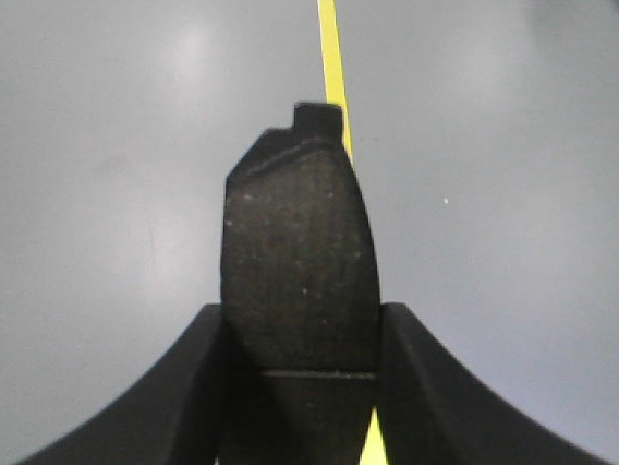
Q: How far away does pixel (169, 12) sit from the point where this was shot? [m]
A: 1.684 m
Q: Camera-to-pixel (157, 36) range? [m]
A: 1.618 m
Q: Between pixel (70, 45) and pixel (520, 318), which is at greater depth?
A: pixel (70, 45)
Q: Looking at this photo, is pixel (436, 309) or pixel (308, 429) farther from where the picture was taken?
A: pixel (436, 309)
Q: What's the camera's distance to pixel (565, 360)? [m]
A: 1.118 m
